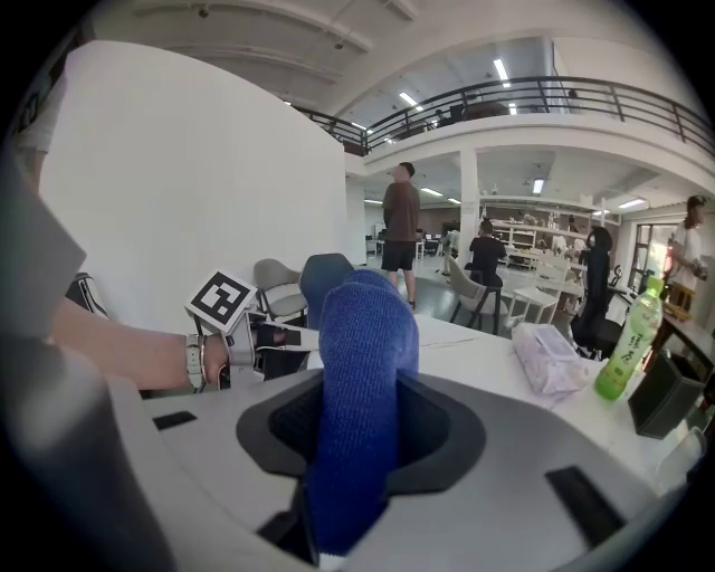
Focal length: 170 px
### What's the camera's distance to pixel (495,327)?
~41.7 inches

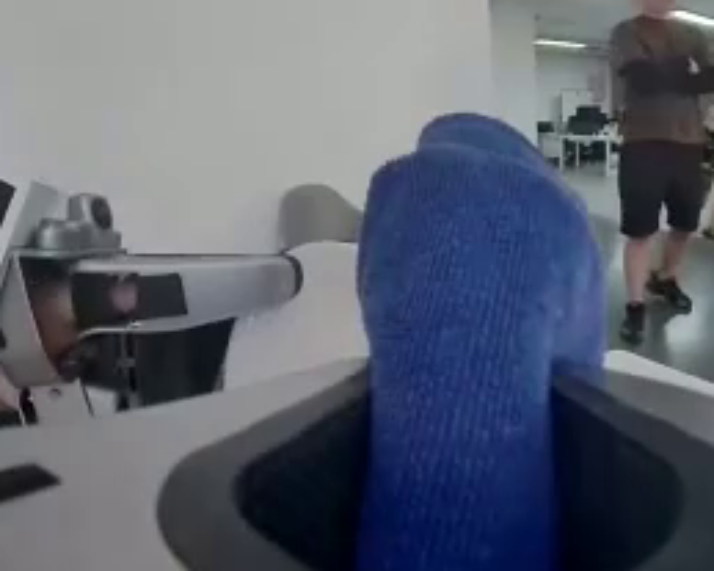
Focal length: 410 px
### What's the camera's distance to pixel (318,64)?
~62.2 inches

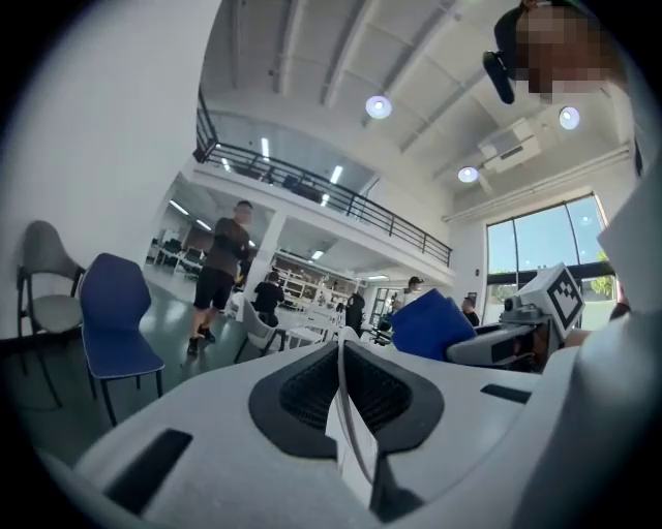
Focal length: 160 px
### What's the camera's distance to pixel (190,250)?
~199.9 inches

